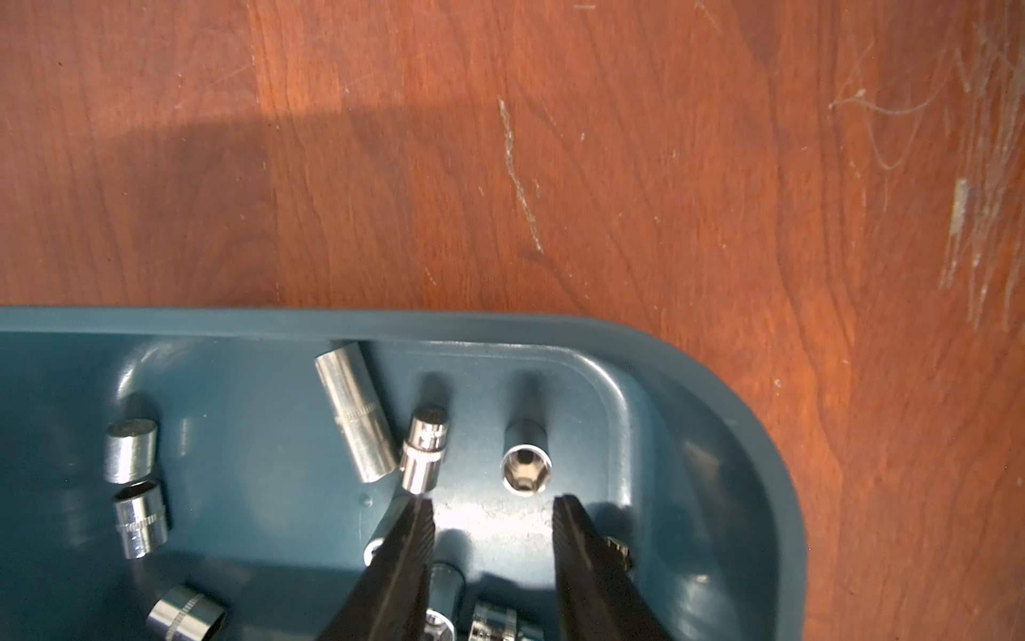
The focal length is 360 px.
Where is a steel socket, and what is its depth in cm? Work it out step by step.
Location: (525, 461)
Edges: (503, 457), (550, 457)
Size in the image = 550 - 503 = 47 px
Physical size ~ 1.7 cm
Depth = focal length * physical size / size in the image = 360 * 1.7 / 47 = 13.0 cm
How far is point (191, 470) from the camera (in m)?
0.16
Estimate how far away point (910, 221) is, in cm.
12.0
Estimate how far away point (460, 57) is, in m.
0.13
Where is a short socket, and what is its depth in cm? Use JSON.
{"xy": [140, 513], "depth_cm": 15.2}
